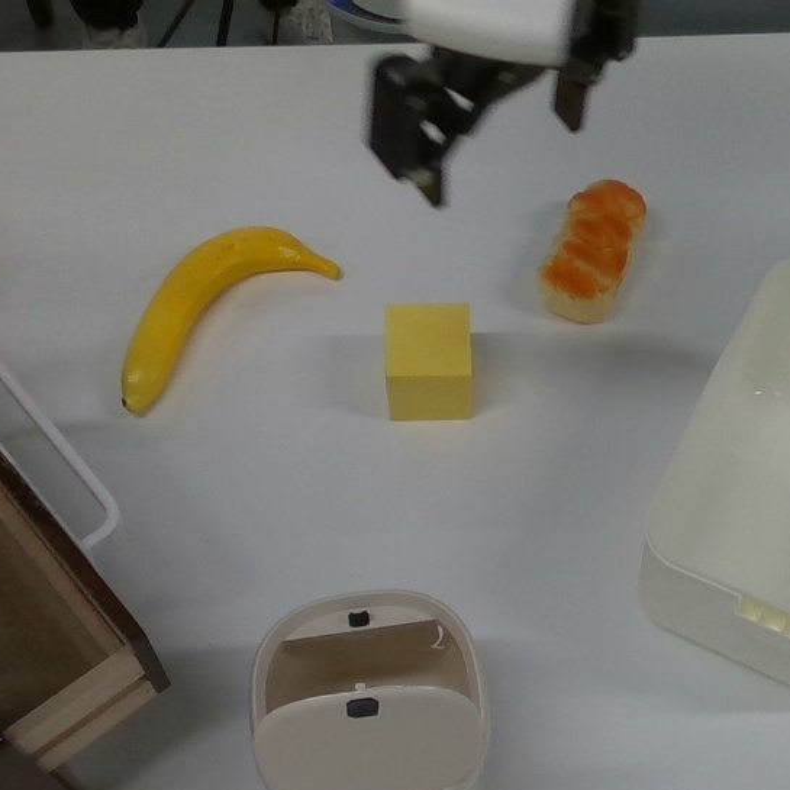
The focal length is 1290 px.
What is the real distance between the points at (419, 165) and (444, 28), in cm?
15.7
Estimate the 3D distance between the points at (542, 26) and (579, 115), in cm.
20.9
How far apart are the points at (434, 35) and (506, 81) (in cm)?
11.5
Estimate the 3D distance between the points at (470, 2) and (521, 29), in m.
0.022
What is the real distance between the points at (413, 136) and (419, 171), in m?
0.040
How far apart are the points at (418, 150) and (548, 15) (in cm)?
16.0
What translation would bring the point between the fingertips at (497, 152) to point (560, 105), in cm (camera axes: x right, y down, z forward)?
3.4, -2.7, 0.3
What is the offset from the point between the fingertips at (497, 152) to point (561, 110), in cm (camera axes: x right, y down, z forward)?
3.5, -2.5, 0.7
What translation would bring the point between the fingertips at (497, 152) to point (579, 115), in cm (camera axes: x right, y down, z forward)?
4.4, -1.9, -0.4
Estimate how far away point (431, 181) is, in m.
0.674
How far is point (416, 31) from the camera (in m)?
0.508
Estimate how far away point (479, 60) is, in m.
0.604
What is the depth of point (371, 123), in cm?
63.3
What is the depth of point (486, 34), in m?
0.500
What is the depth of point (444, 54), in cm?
60.6
